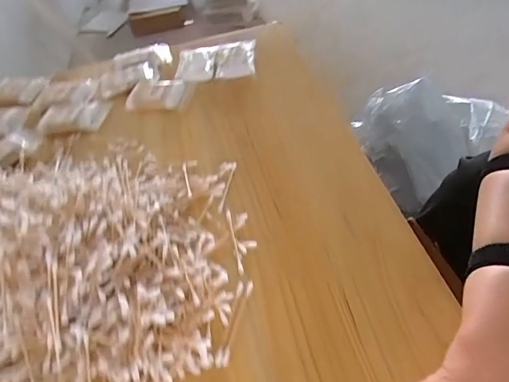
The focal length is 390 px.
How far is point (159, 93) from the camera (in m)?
0.575
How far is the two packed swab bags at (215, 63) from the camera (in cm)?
64.3
